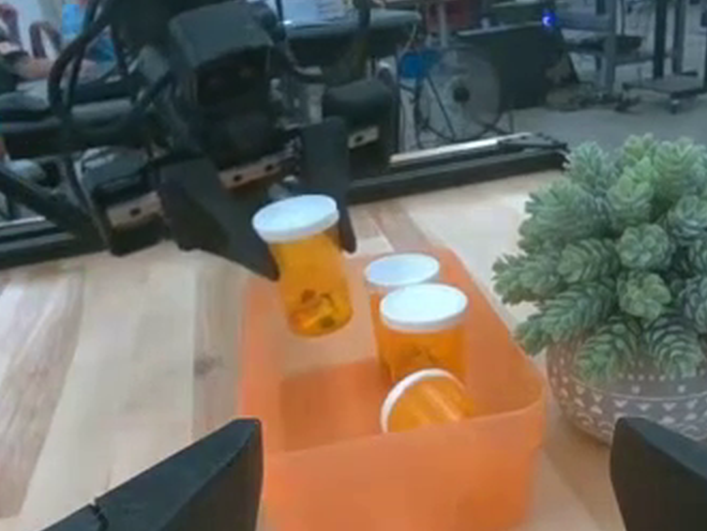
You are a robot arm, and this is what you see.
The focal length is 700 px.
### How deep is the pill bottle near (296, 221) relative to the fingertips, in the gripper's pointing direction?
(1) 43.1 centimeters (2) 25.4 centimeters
2

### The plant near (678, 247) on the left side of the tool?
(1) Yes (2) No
2

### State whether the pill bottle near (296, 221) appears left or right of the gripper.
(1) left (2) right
1

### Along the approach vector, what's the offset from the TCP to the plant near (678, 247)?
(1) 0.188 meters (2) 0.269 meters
1

